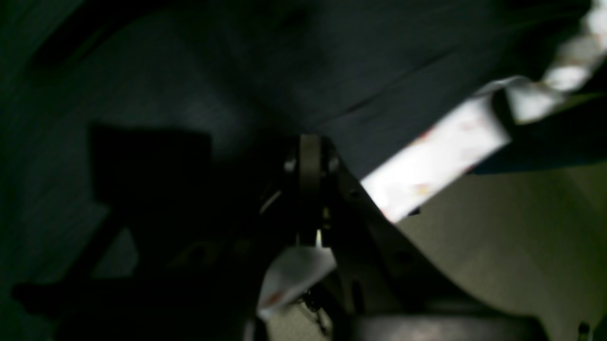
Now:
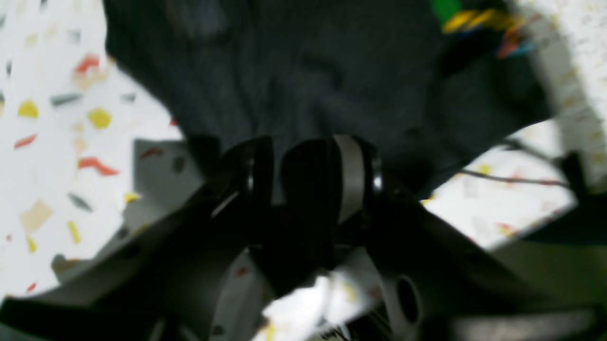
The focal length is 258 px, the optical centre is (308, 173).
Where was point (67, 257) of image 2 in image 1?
out of view
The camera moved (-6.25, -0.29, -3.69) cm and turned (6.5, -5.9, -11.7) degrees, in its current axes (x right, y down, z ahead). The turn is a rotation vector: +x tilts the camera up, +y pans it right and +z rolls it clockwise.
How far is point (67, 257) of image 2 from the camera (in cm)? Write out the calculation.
Match in image 1: out of view, so can't triangulate
Depth ≈ 13.5 cm
